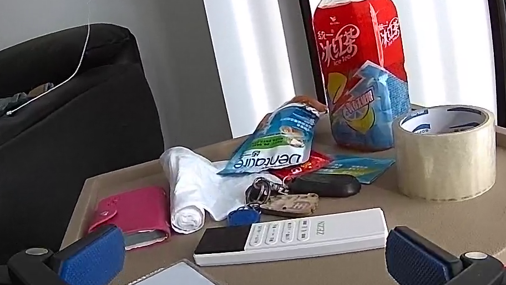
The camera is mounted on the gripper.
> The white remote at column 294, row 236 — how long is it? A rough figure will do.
14 cm
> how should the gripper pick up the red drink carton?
grip its sides gently and keep it upright so it doesn't get crushed or spill.
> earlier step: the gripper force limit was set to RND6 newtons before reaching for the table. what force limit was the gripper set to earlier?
RND6 newtons
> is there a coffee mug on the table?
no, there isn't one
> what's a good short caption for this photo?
everyday clutter on a small table
